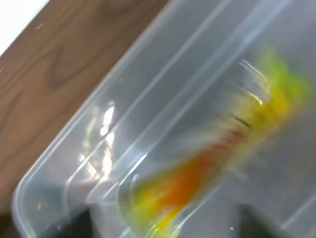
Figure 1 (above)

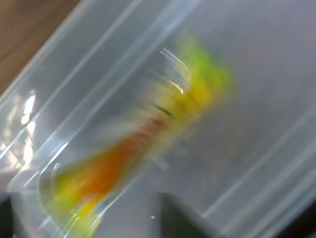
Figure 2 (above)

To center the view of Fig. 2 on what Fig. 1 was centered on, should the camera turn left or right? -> left
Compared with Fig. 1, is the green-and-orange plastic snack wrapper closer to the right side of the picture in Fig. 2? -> no
